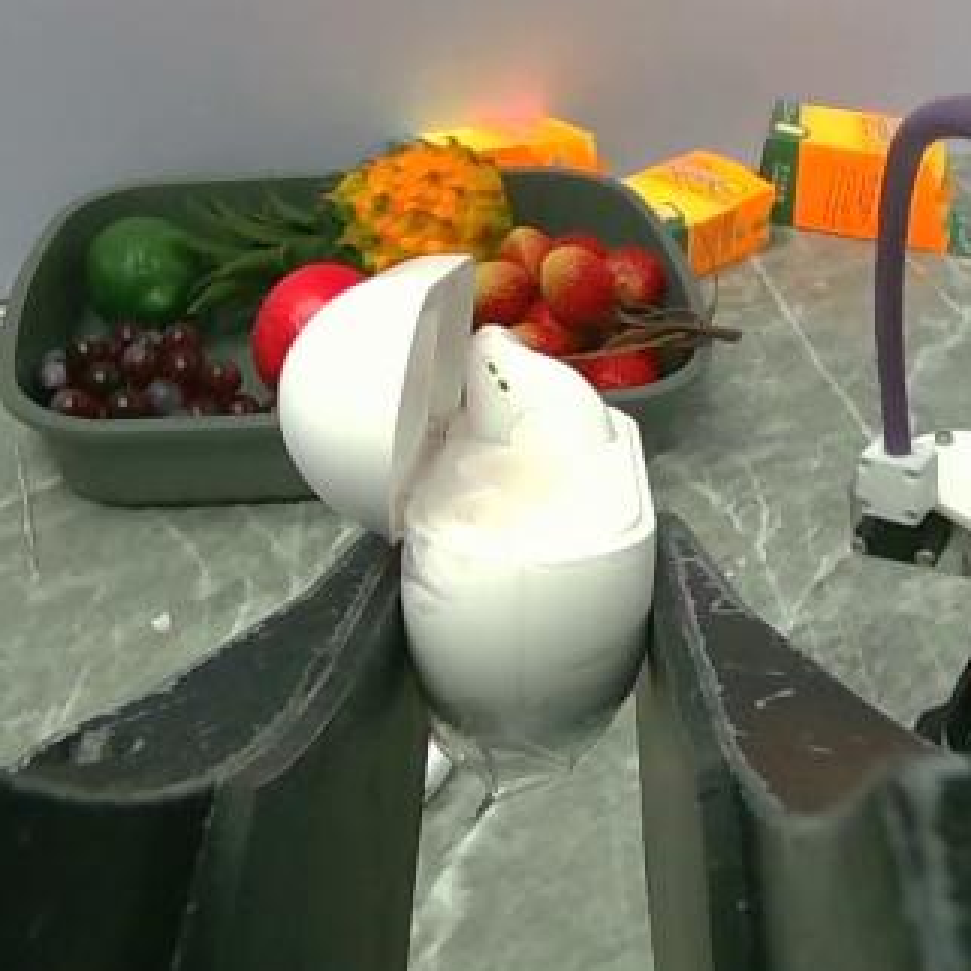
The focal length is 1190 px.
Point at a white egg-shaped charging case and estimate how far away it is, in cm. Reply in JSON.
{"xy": [447, 441], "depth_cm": 13.0}
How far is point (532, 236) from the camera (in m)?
0.658
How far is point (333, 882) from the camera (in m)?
0.081
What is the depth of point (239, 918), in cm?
6.0
